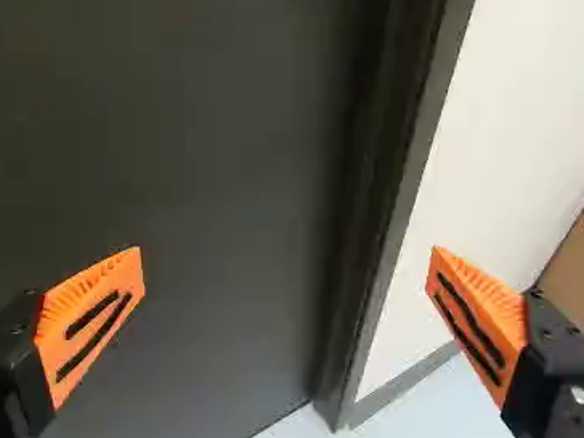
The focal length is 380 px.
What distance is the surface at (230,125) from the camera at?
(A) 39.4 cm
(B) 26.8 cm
(A)
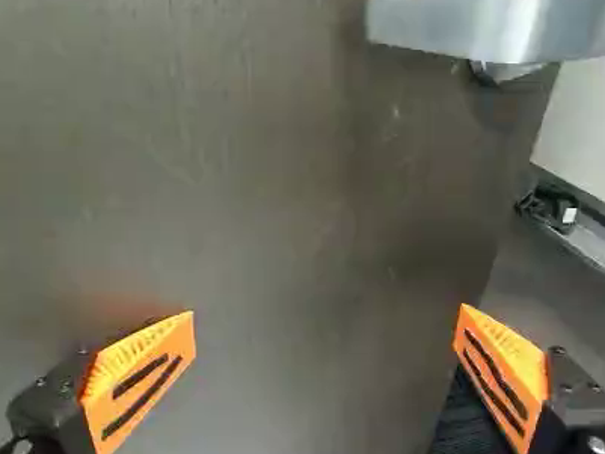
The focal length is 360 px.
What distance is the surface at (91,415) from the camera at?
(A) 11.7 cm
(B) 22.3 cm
(A)
